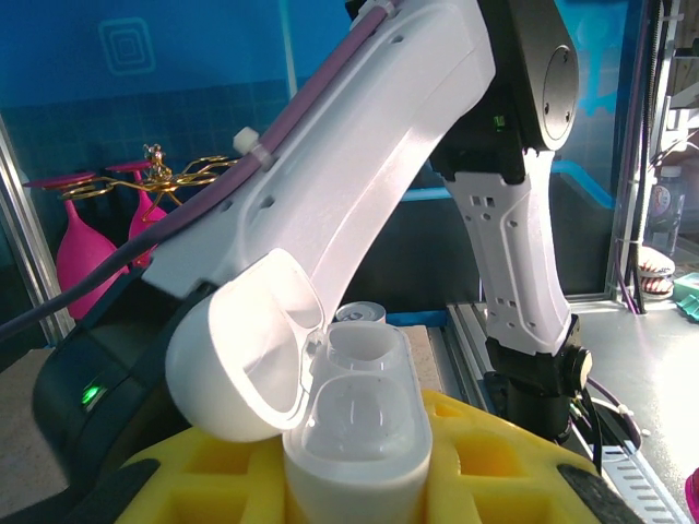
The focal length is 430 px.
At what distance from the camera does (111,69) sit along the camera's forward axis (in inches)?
25.55

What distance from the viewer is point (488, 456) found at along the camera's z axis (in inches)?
2.73

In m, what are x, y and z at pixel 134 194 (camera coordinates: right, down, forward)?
(-0.366, -0.114, 0.722)

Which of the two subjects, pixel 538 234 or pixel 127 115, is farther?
pixel 127 115

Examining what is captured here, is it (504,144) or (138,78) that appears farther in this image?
(138,78)

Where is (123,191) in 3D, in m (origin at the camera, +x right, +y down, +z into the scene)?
(-0.385, -0.119, 0.721)

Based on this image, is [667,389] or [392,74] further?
[667,389]

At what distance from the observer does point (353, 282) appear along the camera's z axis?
2.500 feet

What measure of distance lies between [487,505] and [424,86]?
16.7cm

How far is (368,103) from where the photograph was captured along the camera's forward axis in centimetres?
16.6

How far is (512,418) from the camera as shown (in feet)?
1.51

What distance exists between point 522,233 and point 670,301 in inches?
22.92

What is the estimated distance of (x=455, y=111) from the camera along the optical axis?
20.0 cm

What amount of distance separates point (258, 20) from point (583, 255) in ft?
2.14

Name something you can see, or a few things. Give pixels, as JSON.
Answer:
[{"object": "white charging case", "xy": [360, 426]}]

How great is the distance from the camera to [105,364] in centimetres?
13.0

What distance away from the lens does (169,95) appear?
0.66 metres

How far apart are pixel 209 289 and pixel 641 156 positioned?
722mm
